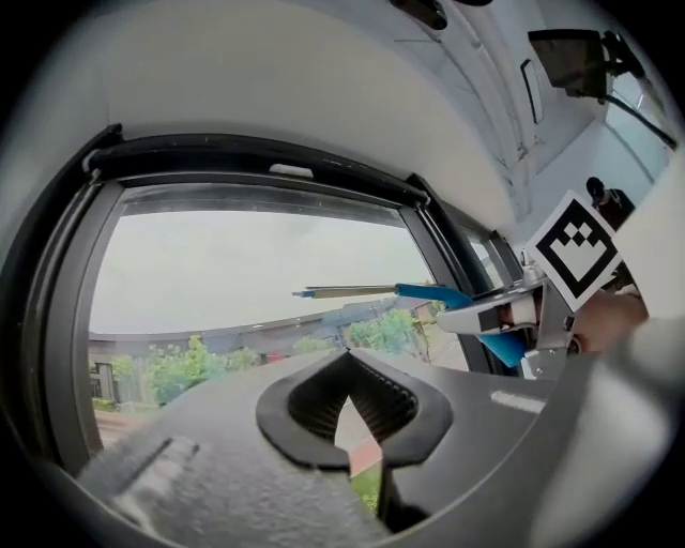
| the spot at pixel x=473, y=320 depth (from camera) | 13 cm |
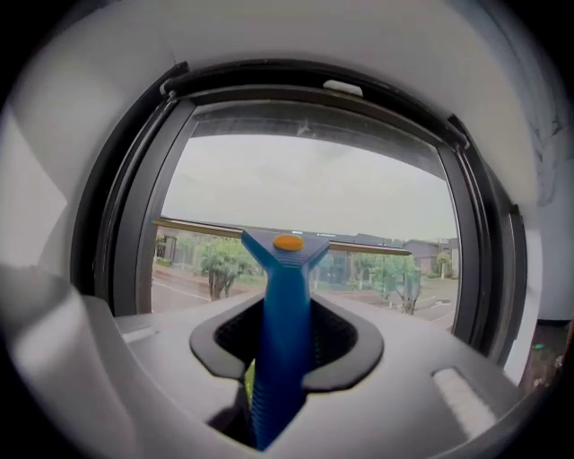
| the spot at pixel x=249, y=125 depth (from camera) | 26 cm |
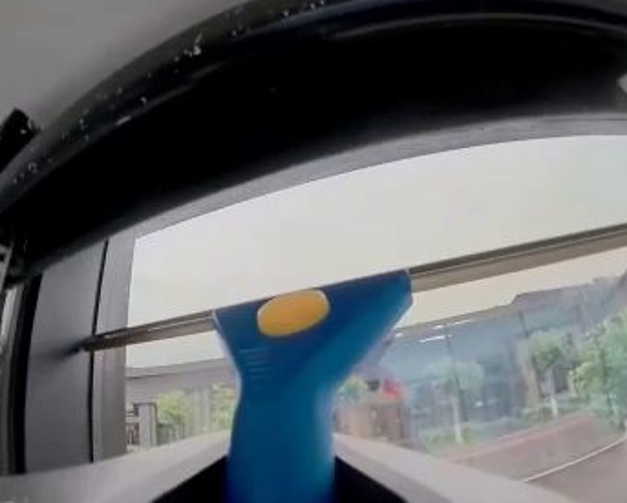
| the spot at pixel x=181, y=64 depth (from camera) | 8 cm |
